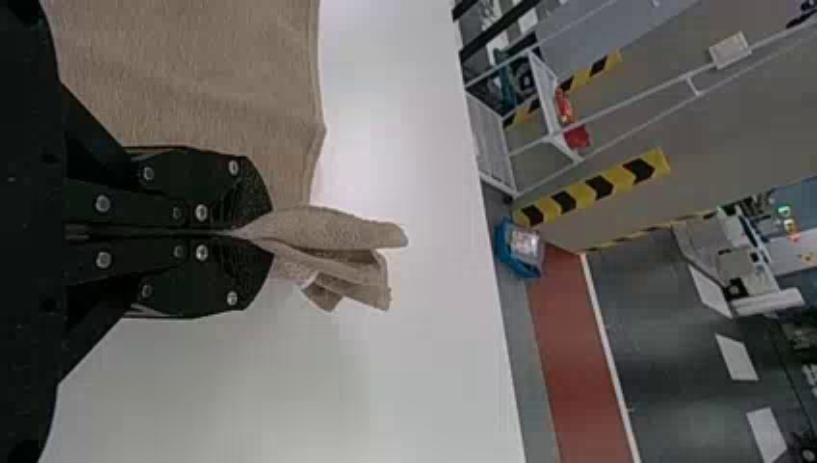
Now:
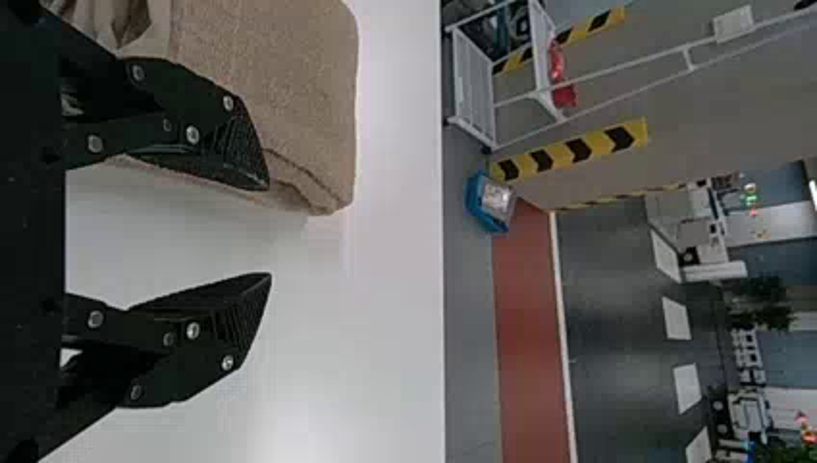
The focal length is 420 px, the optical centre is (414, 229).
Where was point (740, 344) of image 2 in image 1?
[815, 381]
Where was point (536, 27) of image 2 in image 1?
[539, 79]
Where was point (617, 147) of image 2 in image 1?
[638, 179]
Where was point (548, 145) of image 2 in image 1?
[568, 186]
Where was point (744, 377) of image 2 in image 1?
out of view
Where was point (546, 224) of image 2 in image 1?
[578, 267]
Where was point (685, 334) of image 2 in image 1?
[750, 375]
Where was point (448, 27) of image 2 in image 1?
hidden
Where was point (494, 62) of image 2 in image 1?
[503, 117]
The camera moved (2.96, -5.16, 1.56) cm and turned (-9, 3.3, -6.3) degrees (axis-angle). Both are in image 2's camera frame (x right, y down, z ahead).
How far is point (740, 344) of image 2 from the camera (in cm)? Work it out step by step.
In image 1: (815, 381)
Lens distortion: small
Corrected for the turn = (815, 381) rotated by (9, -3.3, 6.3) degrees = (740, 342)
Shift in y = 342 - 344 = -2 px, too small to triangulate
Estimated depth ≈ 1103.0 cm
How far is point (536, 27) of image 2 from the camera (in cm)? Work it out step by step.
In image 1: (539, 79)
Lens distortion: small
Corrected for the turn = (539, 79) rotated by (9, -3.3, 6.3) degrees = (541, 18)
Shift in y = 18 - 27 = -9 px, too small to triangulate
Estimated depth ≈ 190.5 cm
